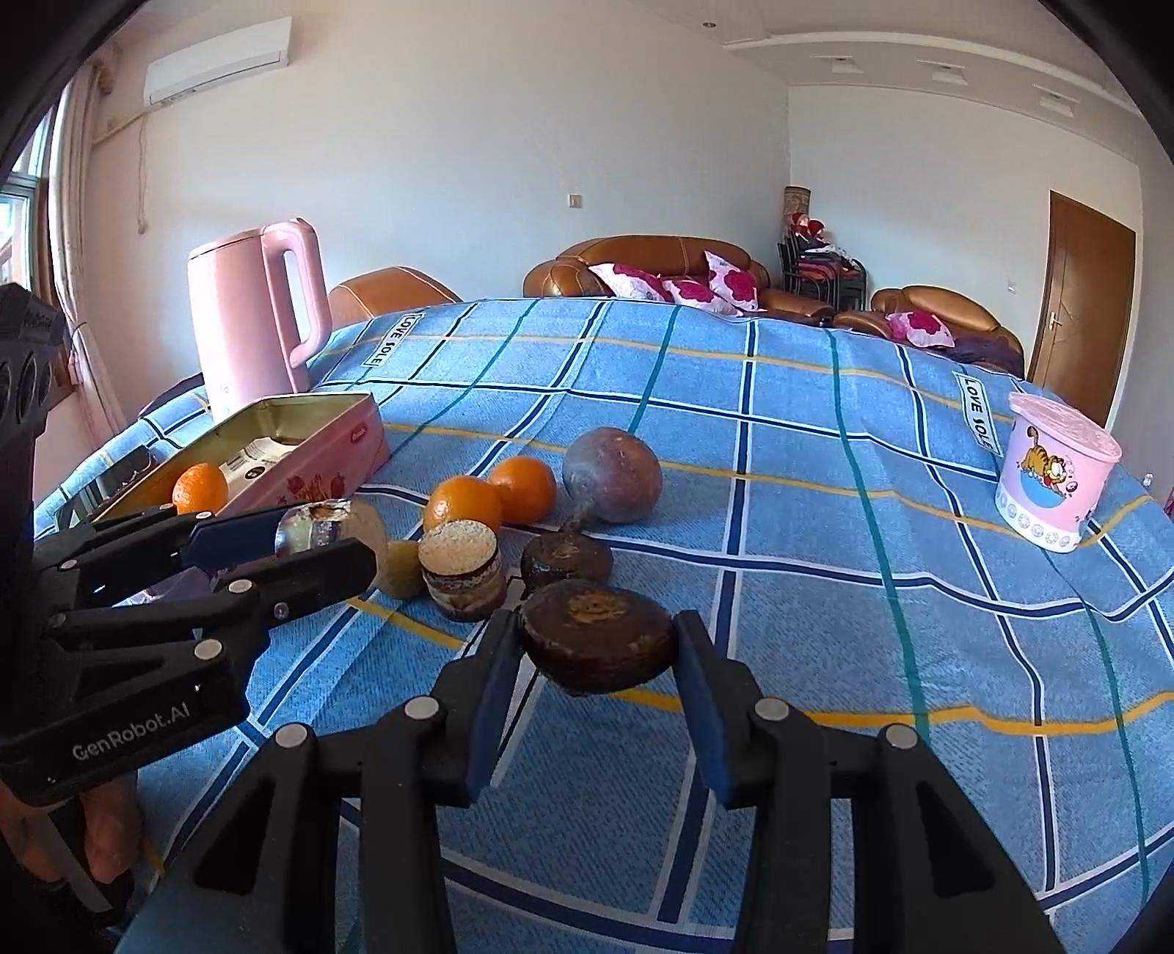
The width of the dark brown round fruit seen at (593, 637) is 1.5 in.
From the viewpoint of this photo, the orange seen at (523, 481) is 8.5 in away.
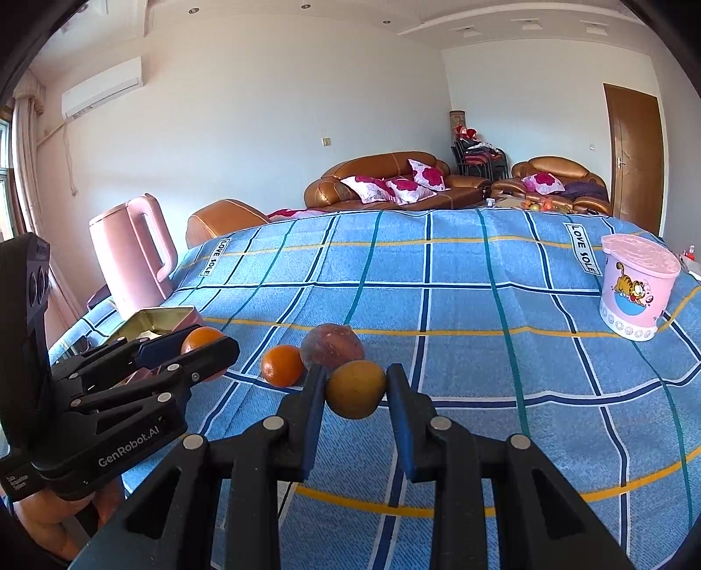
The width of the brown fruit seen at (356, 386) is 0.9 in.
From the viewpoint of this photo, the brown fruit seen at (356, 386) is 4.2 in away.
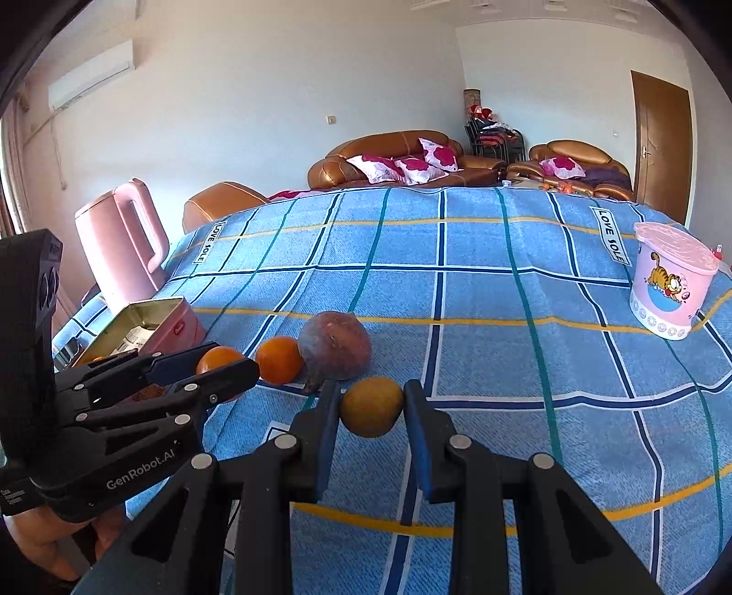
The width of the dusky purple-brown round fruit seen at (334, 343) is 1.8 in.
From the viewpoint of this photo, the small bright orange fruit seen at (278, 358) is 7.3 in away.
